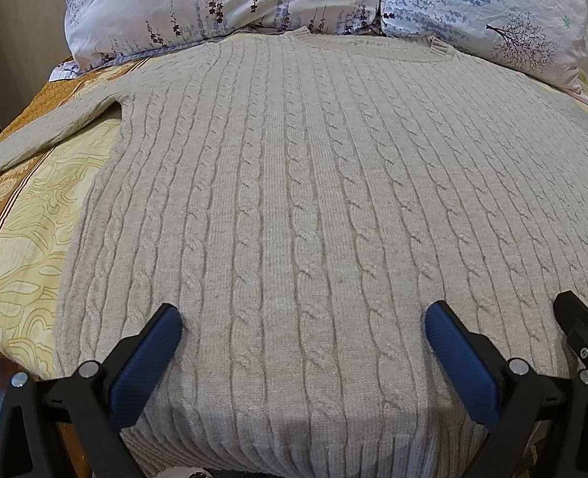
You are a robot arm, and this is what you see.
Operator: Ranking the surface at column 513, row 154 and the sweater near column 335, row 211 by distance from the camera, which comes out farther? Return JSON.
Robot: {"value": "surface at column 513, row 154"}
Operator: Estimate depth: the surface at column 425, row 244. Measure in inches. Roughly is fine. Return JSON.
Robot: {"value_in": 5}
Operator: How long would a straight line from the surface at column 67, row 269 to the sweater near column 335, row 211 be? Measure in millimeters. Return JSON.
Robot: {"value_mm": 145}
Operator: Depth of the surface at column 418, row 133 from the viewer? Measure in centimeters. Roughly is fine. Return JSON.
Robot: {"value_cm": 18}
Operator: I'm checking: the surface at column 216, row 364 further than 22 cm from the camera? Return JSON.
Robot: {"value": false}
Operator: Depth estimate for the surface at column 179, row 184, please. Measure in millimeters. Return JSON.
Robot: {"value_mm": 153}
